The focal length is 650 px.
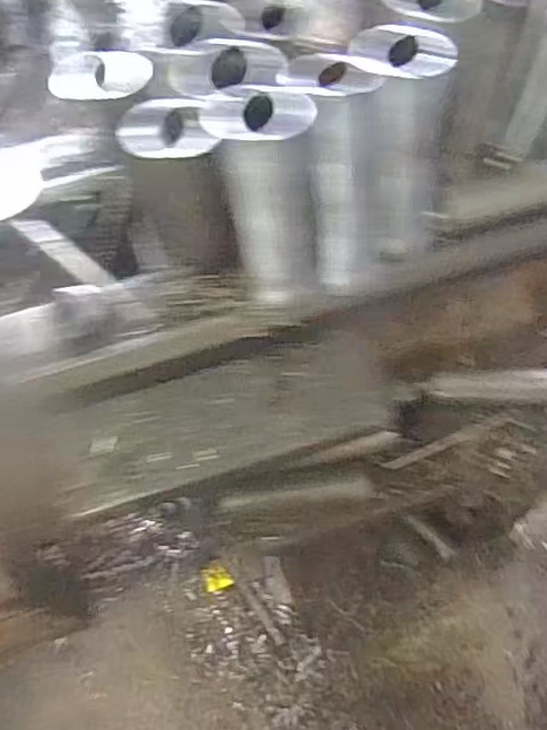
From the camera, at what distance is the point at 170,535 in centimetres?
133.2

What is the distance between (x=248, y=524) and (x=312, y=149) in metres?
0.499

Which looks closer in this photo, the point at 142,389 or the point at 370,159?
the point at 370,159

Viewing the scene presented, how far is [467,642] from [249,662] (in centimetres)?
41.4

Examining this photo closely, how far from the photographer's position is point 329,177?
48.5 cm

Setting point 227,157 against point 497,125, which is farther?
point 497,125

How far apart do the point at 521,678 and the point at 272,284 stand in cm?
103.1

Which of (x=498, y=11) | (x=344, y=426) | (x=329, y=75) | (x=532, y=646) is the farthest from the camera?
(x=532, y=646)

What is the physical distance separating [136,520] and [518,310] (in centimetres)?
89.2

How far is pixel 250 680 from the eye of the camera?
3.984 ft

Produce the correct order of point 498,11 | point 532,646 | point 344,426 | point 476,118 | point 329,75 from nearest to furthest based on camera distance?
1. point 329,75
2. point 498,11
3. point 476,118
4. point 344,426
5. point 532,646

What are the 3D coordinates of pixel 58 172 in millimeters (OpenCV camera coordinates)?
(-214, -191, 645)

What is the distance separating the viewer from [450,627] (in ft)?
4.035

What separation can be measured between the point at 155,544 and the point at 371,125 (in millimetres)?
1064

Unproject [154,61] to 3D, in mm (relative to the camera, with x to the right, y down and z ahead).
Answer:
(-84, -215, 458)

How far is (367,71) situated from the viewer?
0.430 metres

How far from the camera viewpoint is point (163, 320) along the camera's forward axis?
1.891ft

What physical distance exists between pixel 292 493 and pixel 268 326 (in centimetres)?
29.7

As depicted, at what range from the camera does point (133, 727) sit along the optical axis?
1214mm

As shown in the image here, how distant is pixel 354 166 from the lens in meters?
0.489

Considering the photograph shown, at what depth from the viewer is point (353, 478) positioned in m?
0.774

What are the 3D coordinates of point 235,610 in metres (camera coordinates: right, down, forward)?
(-0.073, 0.476, 1.260)

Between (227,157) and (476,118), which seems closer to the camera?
(227,157)
